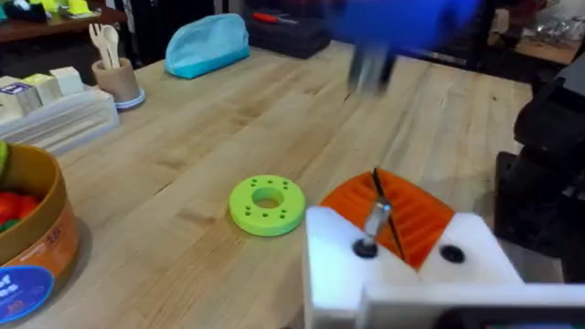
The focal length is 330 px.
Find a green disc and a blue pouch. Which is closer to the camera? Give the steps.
Green disc: at (267, 222), depth ≈ 36.0 cm
Blue pouch: at (207, 45), depth ≈ 70.1 cm
Comparison: 36.0 < 70.1
Closer: green disc
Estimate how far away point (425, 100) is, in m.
0.680
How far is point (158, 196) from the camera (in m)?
0.404
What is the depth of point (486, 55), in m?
1.490
